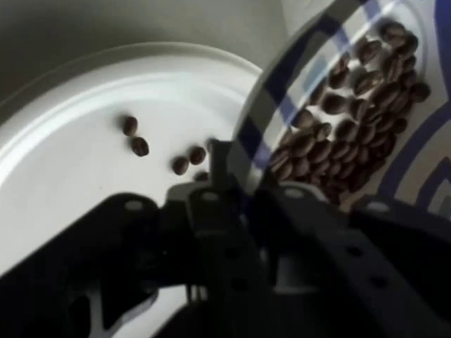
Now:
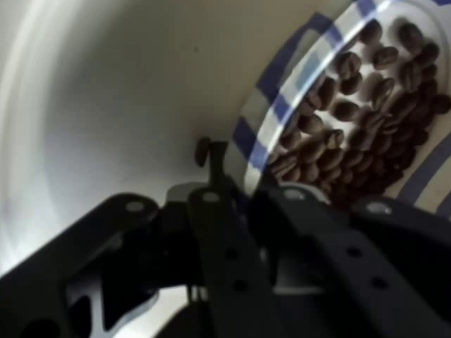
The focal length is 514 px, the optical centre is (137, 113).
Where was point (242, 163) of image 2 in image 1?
moved
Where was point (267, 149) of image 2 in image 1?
moved
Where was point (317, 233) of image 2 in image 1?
on the gripper
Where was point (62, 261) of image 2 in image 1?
on the gripper
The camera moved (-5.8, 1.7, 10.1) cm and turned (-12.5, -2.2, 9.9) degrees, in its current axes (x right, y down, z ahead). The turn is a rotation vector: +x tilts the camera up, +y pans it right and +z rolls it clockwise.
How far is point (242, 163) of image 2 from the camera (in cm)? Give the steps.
Match in image 1: it moved, so can't triangulate
Depth by eye: about 13.5 cm
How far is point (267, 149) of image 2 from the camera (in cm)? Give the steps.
Match in image 1: it moved, so can't triangulate
Depth by eye: about 13.2 cm
